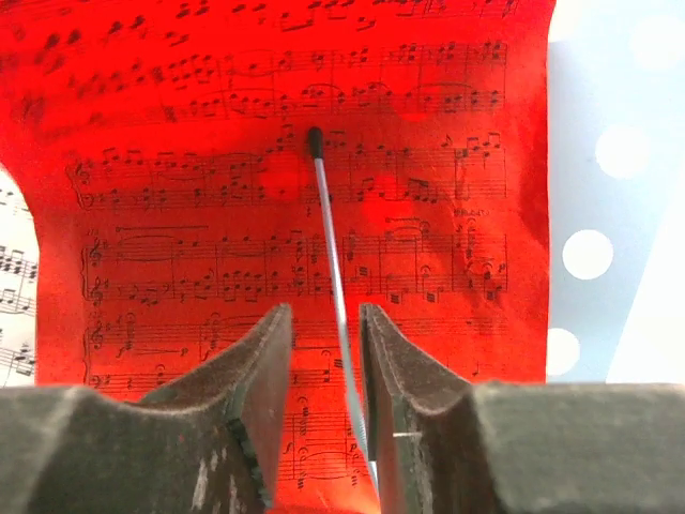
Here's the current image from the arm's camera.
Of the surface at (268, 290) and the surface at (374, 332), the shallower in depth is the surface at (374, 332).
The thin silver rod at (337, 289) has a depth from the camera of 17.4 cm.
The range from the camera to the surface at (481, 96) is 16.8 cm.
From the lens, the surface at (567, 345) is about 18.3 cm away.
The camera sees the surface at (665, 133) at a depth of 17.4 cm.
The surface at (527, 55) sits 16.6 cm from the camera.
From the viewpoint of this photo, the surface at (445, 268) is 17.3 cm away.
